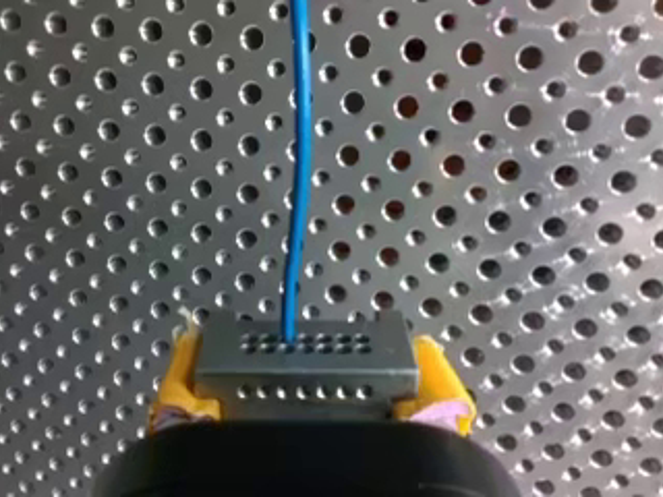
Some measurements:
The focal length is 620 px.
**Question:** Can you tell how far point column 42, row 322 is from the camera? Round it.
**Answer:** 29 cm

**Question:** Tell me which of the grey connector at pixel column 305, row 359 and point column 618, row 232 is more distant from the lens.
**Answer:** point column 618, row 232

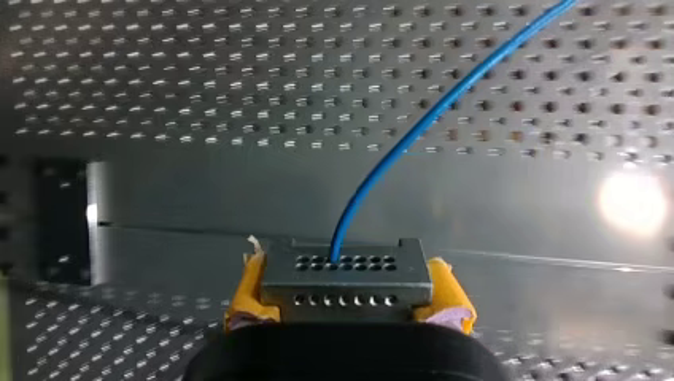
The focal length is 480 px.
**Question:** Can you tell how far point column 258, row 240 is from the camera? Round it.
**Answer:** 35 cm

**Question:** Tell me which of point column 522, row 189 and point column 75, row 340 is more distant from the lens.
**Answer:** point column 75, row 340

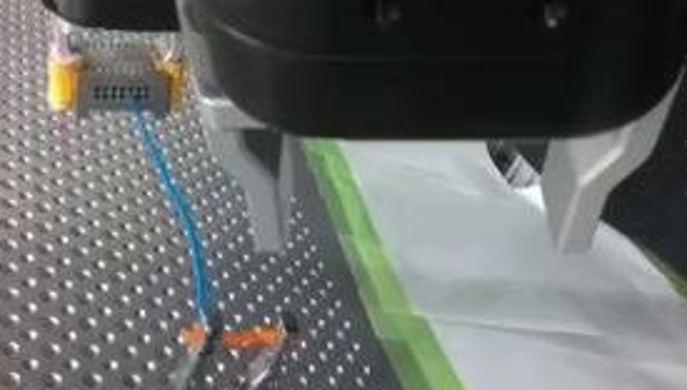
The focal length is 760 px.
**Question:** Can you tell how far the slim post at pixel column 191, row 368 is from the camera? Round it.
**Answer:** 23 cm

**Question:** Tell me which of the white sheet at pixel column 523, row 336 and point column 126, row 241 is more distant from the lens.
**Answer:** the white sheet at pixel column 523, row 336

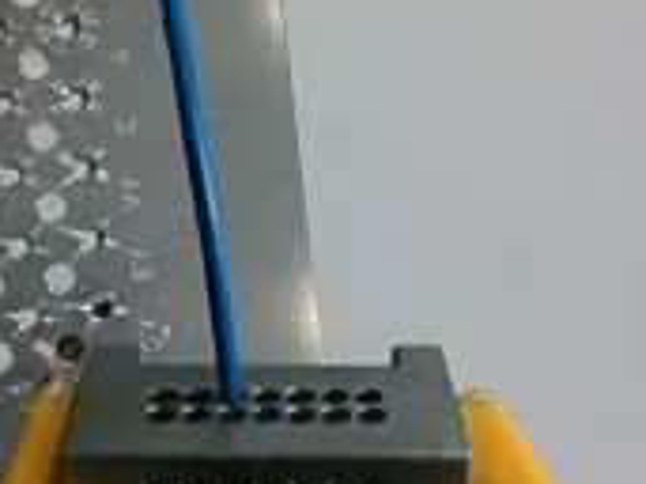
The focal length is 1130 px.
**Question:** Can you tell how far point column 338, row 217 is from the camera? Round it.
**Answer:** 36 cm

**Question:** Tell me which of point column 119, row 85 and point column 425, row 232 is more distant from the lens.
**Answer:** point column 425, row 232

